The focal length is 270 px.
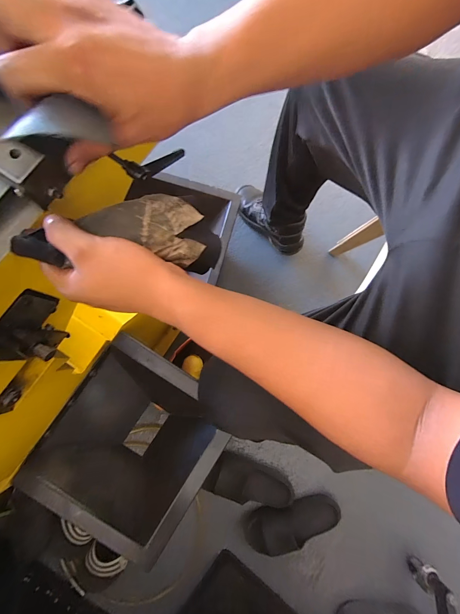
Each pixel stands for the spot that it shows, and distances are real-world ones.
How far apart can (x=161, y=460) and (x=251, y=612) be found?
63.4 centimetres

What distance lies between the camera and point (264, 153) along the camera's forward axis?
95.5 cm

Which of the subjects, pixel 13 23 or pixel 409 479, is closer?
pixel 13 23

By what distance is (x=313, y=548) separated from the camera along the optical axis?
0.84 m

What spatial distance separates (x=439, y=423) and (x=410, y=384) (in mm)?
32

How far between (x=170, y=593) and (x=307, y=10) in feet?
3.69

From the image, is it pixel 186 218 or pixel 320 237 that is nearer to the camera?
pixel 186 218

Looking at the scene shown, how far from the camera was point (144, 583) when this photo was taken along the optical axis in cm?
73.4

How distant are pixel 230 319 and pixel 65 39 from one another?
21.0 cm

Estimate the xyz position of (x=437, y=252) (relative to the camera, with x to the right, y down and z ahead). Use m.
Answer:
(0.241, -0.063, 0.318)

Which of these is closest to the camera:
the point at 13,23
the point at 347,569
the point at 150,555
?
the point at 13,23

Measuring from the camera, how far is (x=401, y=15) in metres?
0.20

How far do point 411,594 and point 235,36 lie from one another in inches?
52.86

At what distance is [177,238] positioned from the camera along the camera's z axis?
0.26m

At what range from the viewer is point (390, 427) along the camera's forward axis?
8.29 inches

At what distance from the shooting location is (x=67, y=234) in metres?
0.21

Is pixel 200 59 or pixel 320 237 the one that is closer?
pixel 200 59

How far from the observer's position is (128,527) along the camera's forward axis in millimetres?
442

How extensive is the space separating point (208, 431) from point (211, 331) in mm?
331

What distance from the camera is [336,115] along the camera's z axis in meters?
0.39

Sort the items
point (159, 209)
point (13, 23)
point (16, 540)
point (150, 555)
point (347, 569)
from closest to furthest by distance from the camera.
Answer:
point (13, 23) → point (159, 209) → point (150, 555) → point (16, 540) → point (347, 569)

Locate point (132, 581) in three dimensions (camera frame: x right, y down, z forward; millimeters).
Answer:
(-263, 740, 741)

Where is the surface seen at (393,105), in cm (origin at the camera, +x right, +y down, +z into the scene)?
(20.8, -25.6, 34.7)
